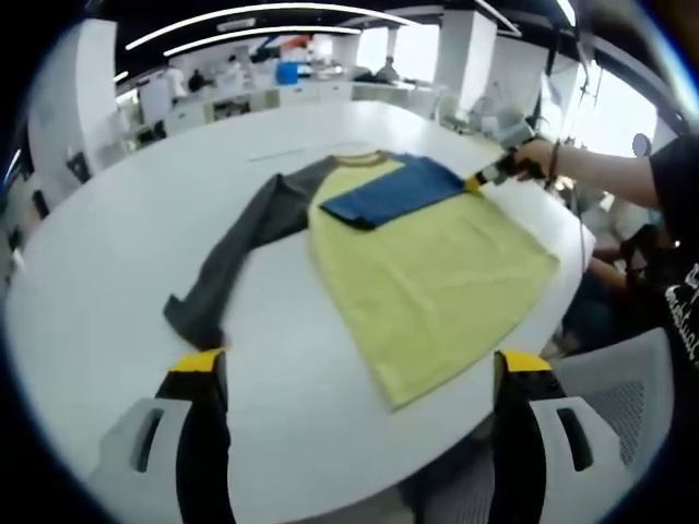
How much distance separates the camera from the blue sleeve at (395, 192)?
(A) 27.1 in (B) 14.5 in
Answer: B
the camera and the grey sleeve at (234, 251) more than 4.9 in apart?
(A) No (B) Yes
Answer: B
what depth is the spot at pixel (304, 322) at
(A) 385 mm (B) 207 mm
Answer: B
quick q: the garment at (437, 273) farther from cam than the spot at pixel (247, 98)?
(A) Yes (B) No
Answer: B
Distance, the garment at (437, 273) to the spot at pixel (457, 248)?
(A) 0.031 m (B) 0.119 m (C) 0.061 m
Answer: C
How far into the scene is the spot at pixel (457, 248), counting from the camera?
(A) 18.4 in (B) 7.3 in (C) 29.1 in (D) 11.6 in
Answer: D
